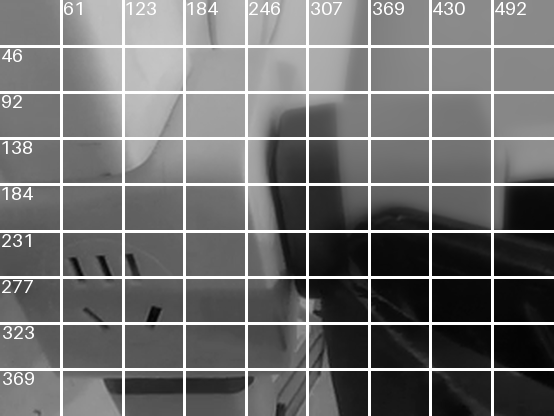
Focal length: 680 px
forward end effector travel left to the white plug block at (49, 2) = 1.1 centimeters
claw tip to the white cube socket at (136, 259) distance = 1.8 centimeters
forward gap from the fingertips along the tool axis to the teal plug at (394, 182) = 0.7 centimeters
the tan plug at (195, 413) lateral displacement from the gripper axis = right 0.8 centimeters
